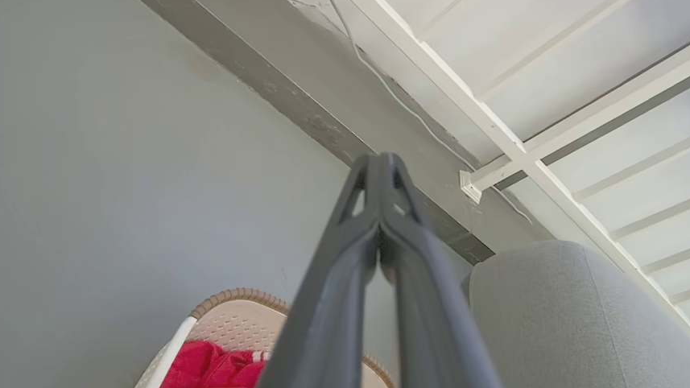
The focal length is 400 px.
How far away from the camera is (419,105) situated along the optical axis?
1019 millimetres

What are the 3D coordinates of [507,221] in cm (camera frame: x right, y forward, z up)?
(43.4, 104.8, -7.4)

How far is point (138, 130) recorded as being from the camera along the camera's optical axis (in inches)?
21.28

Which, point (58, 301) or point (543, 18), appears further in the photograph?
point (543, 18)

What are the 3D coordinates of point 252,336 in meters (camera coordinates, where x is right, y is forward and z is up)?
(-0.100, 0.450, -0.152)

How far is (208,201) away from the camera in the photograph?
0.569 metres

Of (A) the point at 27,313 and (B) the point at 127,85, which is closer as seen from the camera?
(A) the point at 27,313

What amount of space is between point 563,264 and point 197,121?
61.3cm

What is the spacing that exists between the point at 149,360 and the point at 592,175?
112.2cm

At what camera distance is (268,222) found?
620mm

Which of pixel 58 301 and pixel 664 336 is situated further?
pixel 664 336

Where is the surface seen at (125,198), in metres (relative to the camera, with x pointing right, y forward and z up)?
(-0.267, 0.491, -0.005)

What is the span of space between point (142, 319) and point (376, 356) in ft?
1.162

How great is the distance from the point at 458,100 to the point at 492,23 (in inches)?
10.00

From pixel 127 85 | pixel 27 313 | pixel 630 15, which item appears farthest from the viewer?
pixel 630 15

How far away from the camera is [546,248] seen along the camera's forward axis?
654mm

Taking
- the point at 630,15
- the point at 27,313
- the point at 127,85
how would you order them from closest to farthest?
the point at 27,313 → the point at 127,85 → the point at 630,15

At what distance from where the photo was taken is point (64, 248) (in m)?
0.428

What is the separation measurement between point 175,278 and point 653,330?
659mm

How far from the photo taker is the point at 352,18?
0.880 meters

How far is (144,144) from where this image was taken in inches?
21.19

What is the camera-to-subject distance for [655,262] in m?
1.037

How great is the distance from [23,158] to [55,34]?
19.7 centimetres
